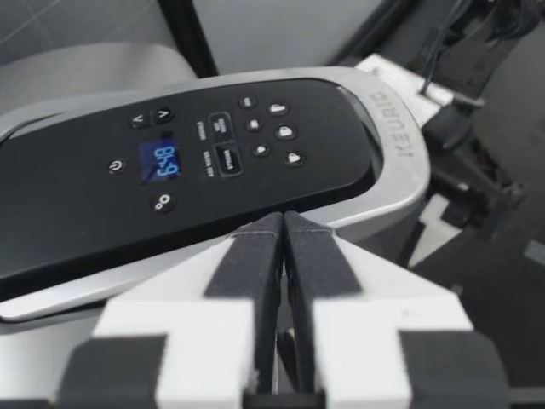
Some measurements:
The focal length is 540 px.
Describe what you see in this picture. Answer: A black and white gripper reaches toward a silver appliance with a glossy black panel that has round buttons and a lit blue display.
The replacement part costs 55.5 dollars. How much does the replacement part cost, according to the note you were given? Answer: The replacement part costs 55.5 dollars.
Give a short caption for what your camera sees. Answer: Gripper over an appliance's button panel
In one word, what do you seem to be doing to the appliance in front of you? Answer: Operating
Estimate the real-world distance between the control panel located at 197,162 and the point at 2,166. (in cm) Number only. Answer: 9.1
